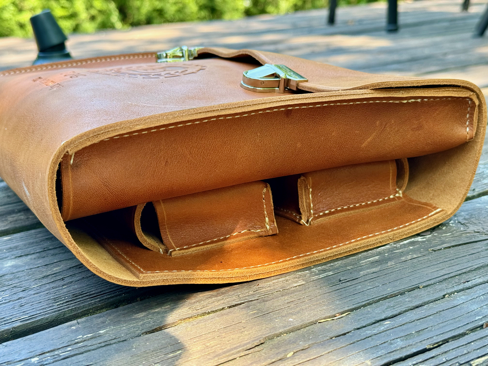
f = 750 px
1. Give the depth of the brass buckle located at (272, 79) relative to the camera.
49.2 cm
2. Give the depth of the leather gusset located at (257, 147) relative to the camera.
44.8 cm
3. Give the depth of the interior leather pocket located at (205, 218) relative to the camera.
47.4 cm
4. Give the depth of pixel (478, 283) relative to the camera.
44.8 cm
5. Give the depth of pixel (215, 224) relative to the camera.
47.9 cm
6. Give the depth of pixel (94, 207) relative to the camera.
42.8 cm
